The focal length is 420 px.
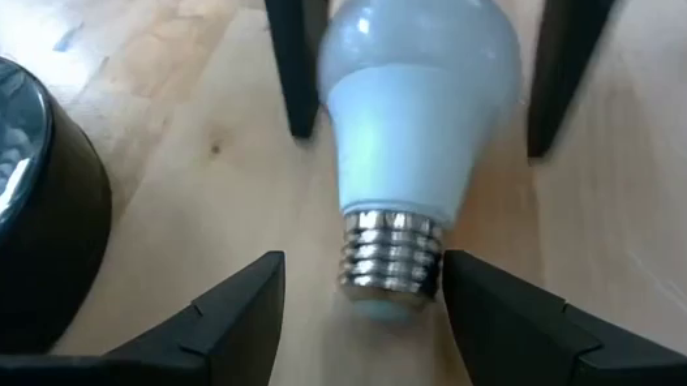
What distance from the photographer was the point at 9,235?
93mm

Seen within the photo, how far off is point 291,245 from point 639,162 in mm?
124

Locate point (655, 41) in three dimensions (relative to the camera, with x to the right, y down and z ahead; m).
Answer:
(0.139, -0.068, 0.191)

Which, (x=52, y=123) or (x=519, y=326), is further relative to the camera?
(x=52, y=123)

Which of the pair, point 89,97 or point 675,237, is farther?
point 89,97

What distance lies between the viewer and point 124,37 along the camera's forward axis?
0.617 ft

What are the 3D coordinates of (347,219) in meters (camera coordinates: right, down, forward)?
(0.001, 0.006, 0.103)

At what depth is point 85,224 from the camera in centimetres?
11.7

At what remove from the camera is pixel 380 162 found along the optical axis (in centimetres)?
9.8

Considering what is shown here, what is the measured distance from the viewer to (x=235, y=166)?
14.5 cm

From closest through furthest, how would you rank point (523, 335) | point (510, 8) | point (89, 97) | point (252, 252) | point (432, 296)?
point (523, 335), point (432, 296), point (252, 252), point (89, 97), point (510, 8)

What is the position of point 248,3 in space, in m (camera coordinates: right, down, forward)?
(-0.047, -0.093, 0.205)

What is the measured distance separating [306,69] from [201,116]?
5.8 cm

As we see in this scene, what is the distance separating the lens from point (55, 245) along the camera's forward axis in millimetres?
106

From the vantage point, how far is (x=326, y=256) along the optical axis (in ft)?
0.413

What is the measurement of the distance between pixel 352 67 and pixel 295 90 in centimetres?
2.4

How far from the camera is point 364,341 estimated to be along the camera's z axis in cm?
11.1

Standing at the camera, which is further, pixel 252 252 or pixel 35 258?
pixel 252 252

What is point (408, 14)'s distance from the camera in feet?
0.326

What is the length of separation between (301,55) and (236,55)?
0.244 ft

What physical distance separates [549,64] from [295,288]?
0.089 meters

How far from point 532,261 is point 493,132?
0.041 meters

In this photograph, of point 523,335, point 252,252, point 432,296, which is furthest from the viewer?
point 252,252
